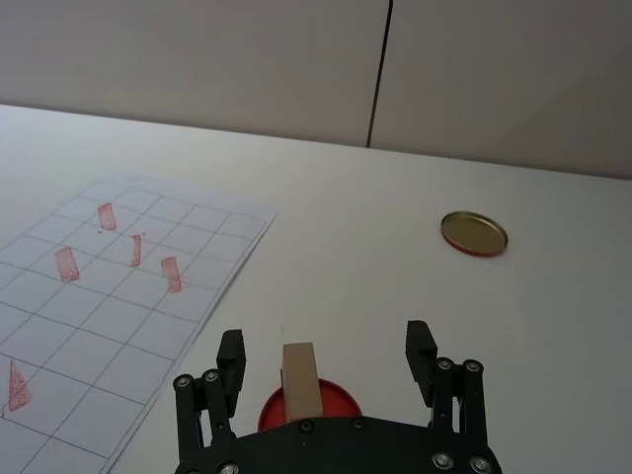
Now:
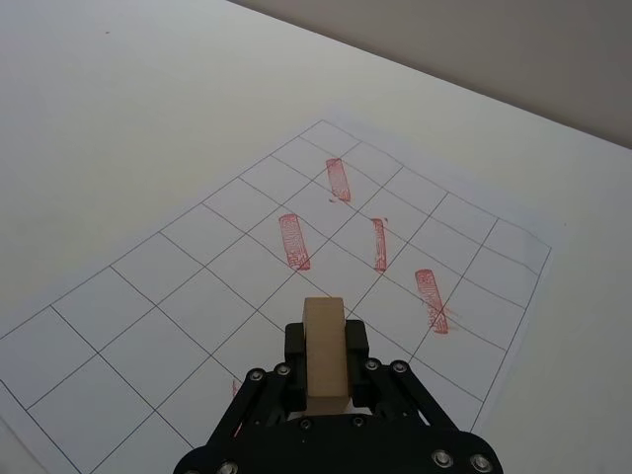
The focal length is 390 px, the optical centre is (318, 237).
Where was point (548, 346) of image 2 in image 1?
[253, 280]
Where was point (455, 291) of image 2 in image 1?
[190, 265]
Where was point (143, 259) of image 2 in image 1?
out of view
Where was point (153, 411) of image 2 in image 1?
out of view
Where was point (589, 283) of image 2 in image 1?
[287, 237]
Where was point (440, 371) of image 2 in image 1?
[174, 315]
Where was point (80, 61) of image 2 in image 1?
out of view
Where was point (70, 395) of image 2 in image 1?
out of view
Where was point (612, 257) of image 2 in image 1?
[306, 218]
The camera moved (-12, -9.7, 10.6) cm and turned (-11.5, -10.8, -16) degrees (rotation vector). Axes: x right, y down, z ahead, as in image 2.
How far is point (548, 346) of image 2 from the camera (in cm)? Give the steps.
Same point in image 1: (253, 280)
Lens distortion: small
With the camera's turn undone = (253, 280) rotated by (11.5, 10.8, 16) degrees = (328, 193)
Shift in x = 328 - 548 = -220 px
Pixels from centre = 328 - 318 = 10 px
Depth = (focal length * move right - pixels from centre * move ahead) / shift = (390 * (-12) - 10 * 10.6) / (-220) = (-4680 - 106) / (-220) = -4786 / (-220) = 21.8 cm
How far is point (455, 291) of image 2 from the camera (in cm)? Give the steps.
Same point in image 1: (190, 265)
Lens distortion: small
With the camera's turn undone = (190, 265) rotated by (11.5, 10.8, 16) degrees = (274, 162)
Shift in x = 274 - 455 = -181 px
Pixels from centre = 274 - 318 = -44 px
Depth = (focal length * move right - pixels from centre * move ahead) / shift = (390 * (-12) - (-44) * 10.6) / (-181) = (-4680 - (-466.4)) / (-181) = -4213.6 / (-181) = 23.3 cm
